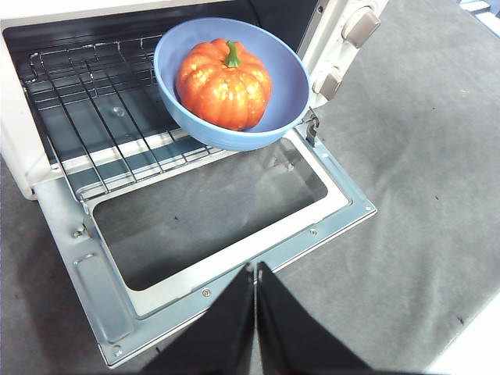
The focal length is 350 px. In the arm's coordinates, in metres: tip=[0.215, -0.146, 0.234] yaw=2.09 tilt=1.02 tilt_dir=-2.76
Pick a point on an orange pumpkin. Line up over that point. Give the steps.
Orange pumpkin: at (224, 83)
Going straight down, the gripper lands at: (201, 371)
Offset right in the picture ≈ -0.012 m, after correcting for the viewing angle (in raw pixels, the point is right of the landing spot)
Offset up in the picture ≈ 0.192 m
Picture right, in the arm's axes = (cos(yaw), sin(yaw)) = (cos(2.09), sin(2.09)) = (-0.496, 0.868)
Picture up, in the arm's axes = (-sin(yaw), cos(yaw)) = (-0.868, -0.496)
Move = offset right × picture right + offset up × picture up = -0.012 × (-0.496, 0.868) + 0.192 × (-0.868, -0.496) = (-0.161, -0.106) m
New position = tip + move = (0.215, -0.146) + (-0.161, -0.106) = (0.054, -0.252) m
Distance to move = √((-0.161)² + (-0.106)²) = 0.193 m
Already lined up (within 0.02 m)? 0.193 ≥ 0.02, so no
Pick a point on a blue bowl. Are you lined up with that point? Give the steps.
Blue bowl: at (291, 85)
Going straight down, the gripper lands at: (201, 371)
Offset right in the picture ≈ 0.054 m
Offset up in the picture ≈ 0.232 m
Picture right, in the arm's axes = (cos(yaw), sin(yaw)) = (cos(2.09), sin(2.09)) = (-0.496, 0.868)
Picture up, in the arm's axes = (-sin(yaw), cos(yaw)) = (-0.868, -0.496)
Move = offset right × picture right + offset up × picture up = 0.054 × (-0.496, 0.868) + 0.232 × (-0.868, -0.496) = (-0.228, -0.068) m
New position = tip + move = (0.215, -0.146) + (-0.228, -0.068) = (-0.013, -0.214) m
Distance to move = √((-0.228)² + (-0.068)²) = 0.238 m
Lined up (within 0.02 m)? 0.238 ≥ 0.02, so no
